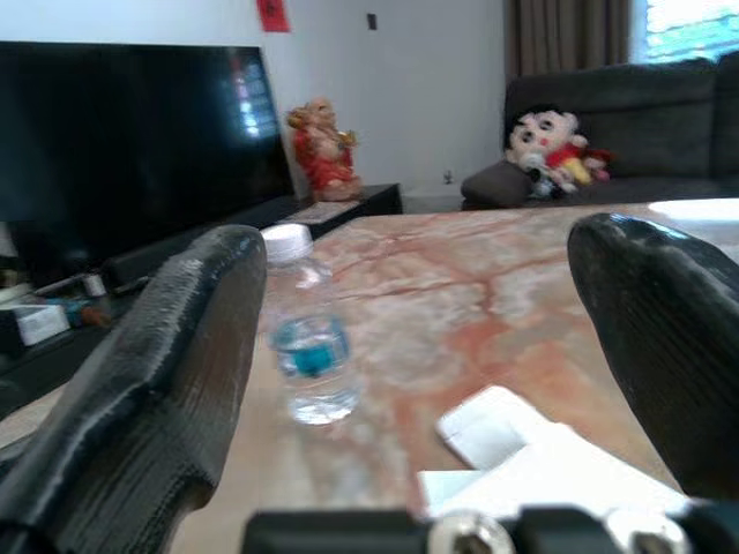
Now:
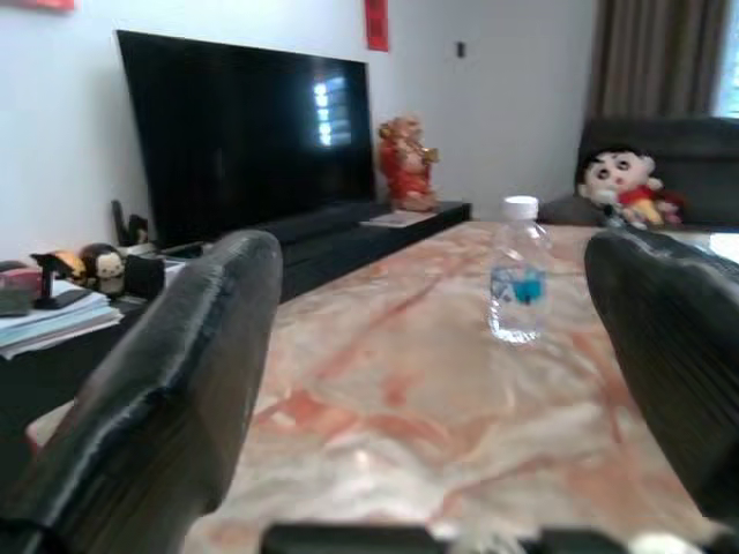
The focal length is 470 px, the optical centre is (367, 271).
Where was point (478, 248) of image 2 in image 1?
[352, 257]
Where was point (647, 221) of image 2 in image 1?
[575, 180]
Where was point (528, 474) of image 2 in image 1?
out of view
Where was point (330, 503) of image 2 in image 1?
out of view
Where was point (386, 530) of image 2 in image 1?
on the gripper
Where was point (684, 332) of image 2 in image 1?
on the gripper
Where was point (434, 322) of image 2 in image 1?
hidden
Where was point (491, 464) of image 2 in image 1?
out of view
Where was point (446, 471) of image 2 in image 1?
out of view
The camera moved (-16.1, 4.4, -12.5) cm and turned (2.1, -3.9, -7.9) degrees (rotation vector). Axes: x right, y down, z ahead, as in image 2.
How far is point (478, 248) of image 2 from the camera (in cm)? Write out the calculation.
In image 1: (352, 257)
Lens distortion: small
Corrected for the turn = (352, 257) rotated by (-2.1, 3.9, 7.9) degrees = (385, 274)
Parallax in x = 385 - 478 = -93 px
Pixels from centre = 385 - 367 = 18 px
Depth = (focal length × move right - pixels from centre × move ahead) / parallax = (470 × (-16.1) - 18 × (-12.5)) / (-93) = (-7567 - (-225)) / (-93) = -7342 / (-93) = 78.9 cm
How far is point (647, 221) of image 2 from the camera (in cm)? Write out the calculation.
In image 1: (575, 180)
Lens distortion: small
Corrected for the turn = (575, 180) rotated by (-2.1, 3.9, 7.9) degrees = (623, 227)
Parallax in x = 623 - 647 = -24 px
Pixels from centre = 623 - 367 = 256 px
Depth = (focal length × move right - pixels from centre × move ahead) / parallax = (470 × (-16.1) - 256 × (-12.5)) / (-24) = (-7567 - (-3200)) / (-24) = -4367 / (-24) = 182.0 cm
